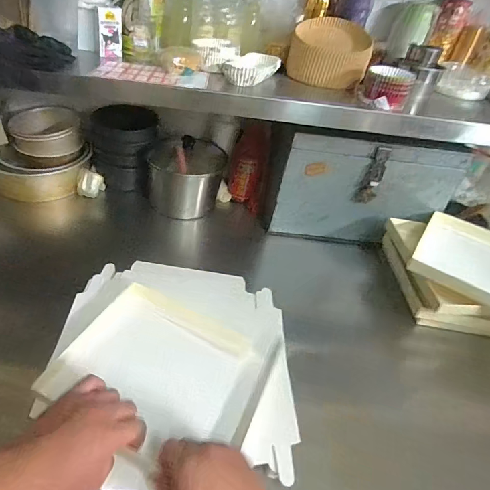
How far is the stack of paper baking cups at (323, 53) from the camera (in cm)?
73.3
